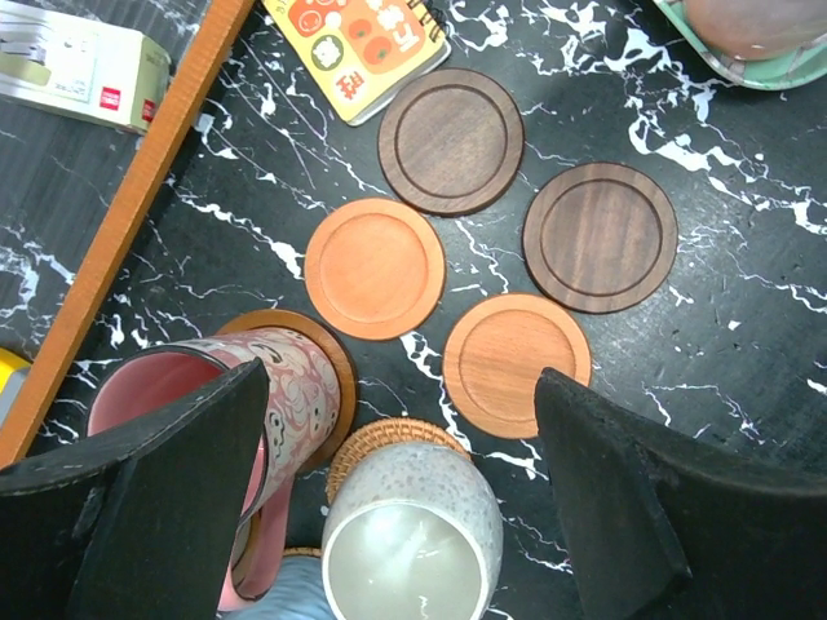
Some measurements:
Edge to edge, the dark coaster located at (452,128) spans 87 mm.
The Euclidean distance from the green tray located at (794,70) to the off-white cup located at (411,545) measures 331 mm.
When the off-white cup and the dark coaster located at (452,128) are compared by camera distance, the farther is the dark coaster.
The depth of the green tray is 280 mm.
